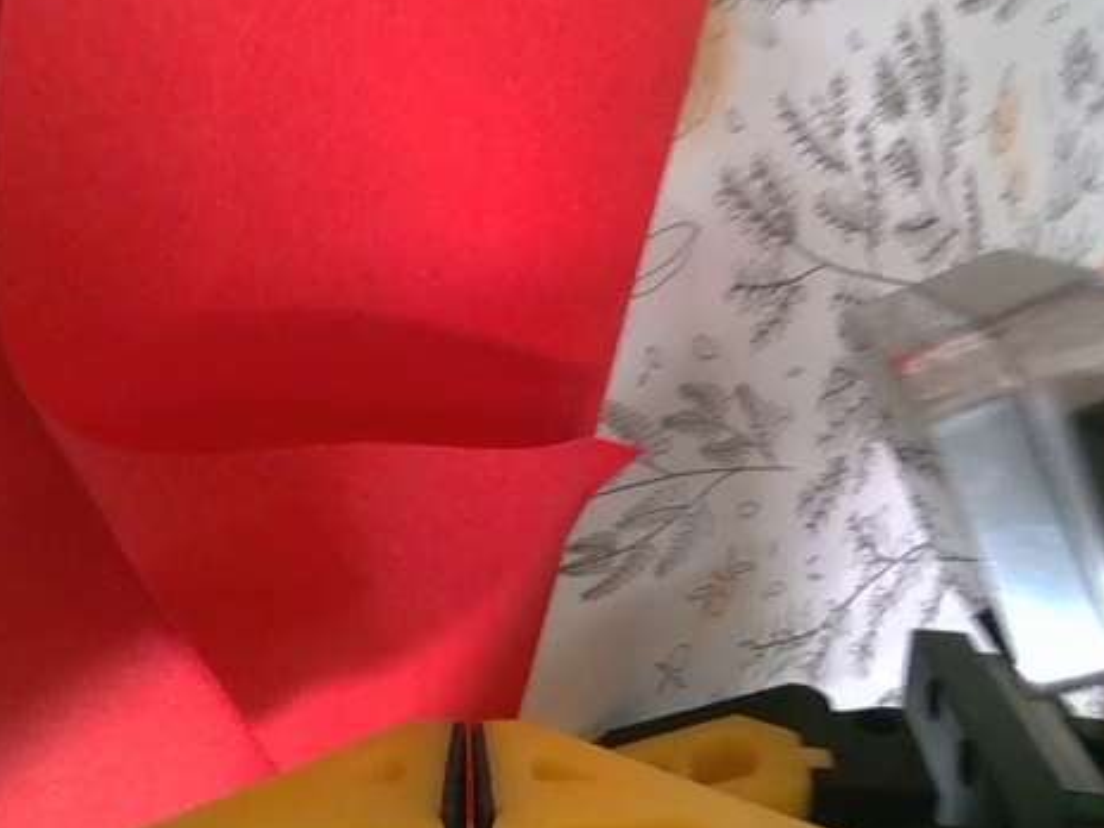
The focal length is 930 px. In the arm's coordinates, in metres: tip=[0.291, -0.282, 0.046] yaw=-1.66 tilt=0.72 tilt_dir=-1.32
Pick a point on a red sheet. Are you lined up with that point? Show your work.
Red sheet: pixel (224, 460)
Where the gripper would land, going straight down: (326, 661)
Gap right in the picture ≈ -0.013 m
Gap up in the picture ≈ 0.028 m
Picture right, in the arm's axes = (cos(yaw), sin(yaw)) = (cos(-1.66), sin(-1.66)) = (-0.089, -0.996)
Picture up, in the arm's axes = (-sin(yaw), cos(yaw)) = (0.996, -0.089)
Move = gap right * picture right + gap up * picture up = -0.013 * (-0.089, -0.996) + 0.028 * (0.996, -0.089) = (0.029, 0.010) m
Target = tip + move = (0.291, -0.282) + (0.029, 0.010) = (0.320, -0.272) m
Length of the move = sqrt(0.029^2 + 0.010^2) = 0.031 m
Lined up (within 0.02 m)? 0.031 >= 0.02, so no
